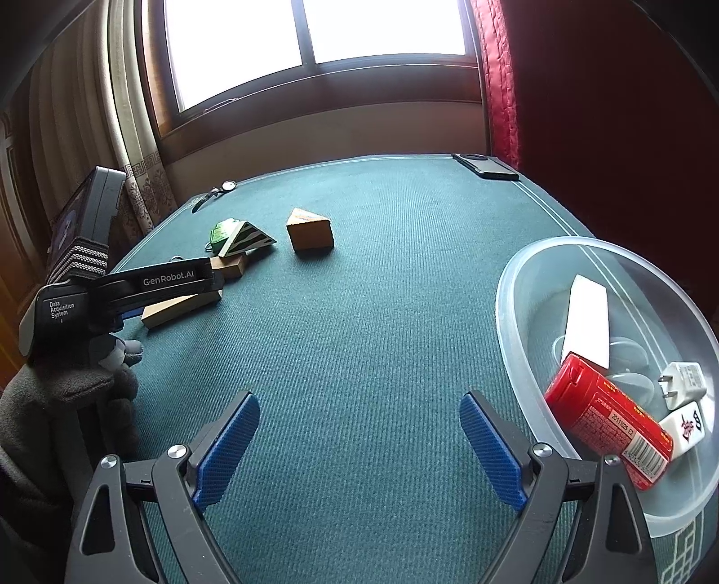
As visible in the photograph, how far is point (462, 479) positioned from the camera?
0.106m

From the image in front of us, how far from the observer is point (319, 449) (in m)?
0.127

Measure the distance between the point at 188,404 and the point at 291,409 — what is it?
7.6cm

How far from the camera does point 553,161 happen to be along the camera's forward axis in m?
0.388

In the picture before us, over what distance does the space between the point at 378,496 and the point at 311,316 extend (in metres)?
0.127

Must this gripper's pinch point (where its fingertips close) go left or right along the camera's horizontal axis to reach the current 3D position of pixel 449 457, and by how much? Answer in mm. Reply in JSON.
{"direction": "right", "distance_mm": 41}

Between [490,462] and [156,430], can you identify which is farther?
[156,430]

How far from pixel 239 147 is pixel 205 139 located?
136mm

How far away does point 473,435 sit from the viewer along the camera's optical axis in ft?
0.310

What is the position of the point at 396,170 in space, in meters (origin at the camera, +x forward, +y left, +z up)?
(0.428, -0.061, 0.250)

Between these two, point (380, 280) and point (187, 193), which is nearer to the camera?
point (380, 280)

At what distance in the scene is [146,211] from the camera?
680 millimetres

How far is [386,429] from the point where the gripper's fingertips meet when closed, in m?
0.023

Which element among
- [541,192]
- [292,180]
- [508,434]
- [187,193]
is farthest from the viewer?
[187,193]

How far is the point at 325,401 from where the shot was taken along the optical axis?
0.146 metres

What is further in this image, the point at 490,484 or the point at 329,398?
the point at 329,398

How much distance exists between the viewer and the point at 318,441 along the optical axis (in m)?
0.130

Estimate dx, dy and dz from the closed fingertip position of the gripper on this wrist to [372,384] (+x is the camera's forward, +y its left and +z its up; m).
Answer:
(0.021, -0.005, -0.001)

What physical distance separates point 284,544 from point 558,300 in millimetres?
235

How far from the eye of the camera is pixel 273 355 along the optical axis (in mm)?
174

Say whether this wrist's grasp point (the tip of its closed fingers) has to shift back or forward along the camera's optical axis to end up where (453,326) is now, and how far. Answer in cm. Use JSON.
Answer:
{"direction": "forward", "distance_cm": 4.2}

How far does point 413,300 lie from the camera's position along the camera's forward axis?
0.193 metres

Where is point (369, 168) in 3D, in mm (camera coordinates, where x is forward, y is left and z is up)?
(452, -14, 266)

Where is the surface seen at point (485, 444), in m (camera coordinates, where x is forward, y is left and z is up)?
(0.083, -0.044, -0.045)

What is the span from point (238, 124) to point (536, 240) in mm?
821

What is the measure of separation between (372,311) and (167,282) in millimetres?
137

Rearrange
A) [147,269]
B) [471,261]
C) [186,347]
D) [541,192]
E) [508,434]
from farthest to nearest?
[541,192] → [471,261] → [186,347] → [147,269] → [508,434]
